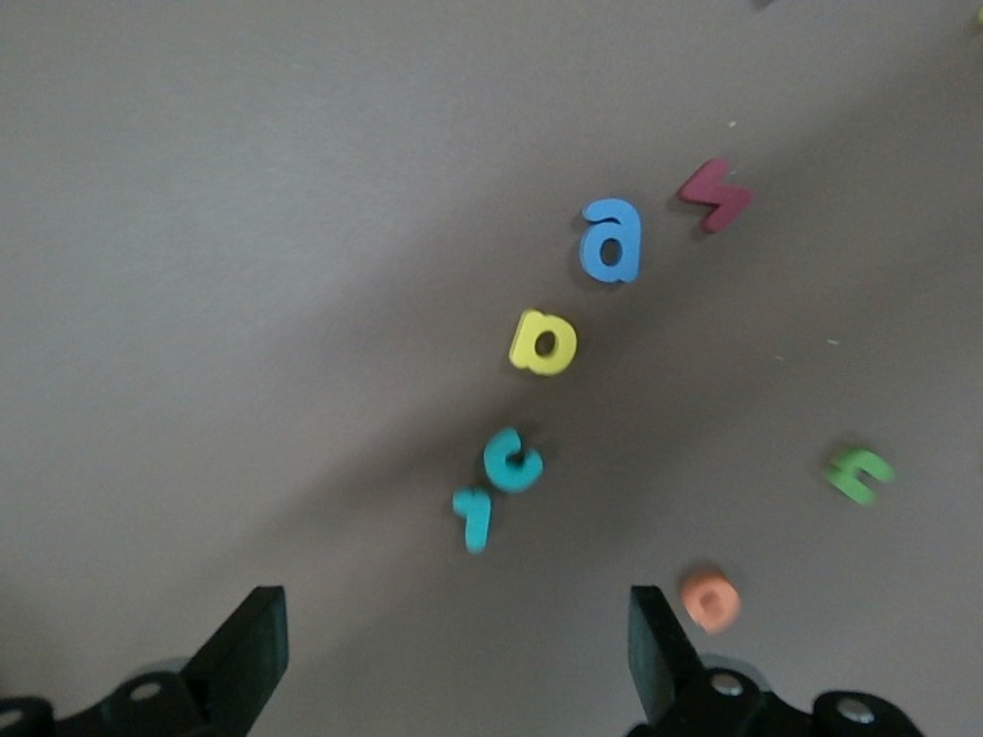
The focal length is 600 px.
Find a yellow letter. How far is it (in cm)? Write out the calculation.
Position in the image: (533, 323)
Endpoints: (515, 334), (574, 354)
Span in pixels = √((574 - 515)² + (354 - 334)²) = 62 px
True span ≈ 2.7 cm
Depth = focal length × true span / span in pixels = 600 × 2.7 / 62 = 26.1 cm
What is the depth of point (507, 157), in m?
0.238
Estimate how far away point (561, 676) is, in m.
0.293
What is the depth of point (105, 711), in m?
0.099
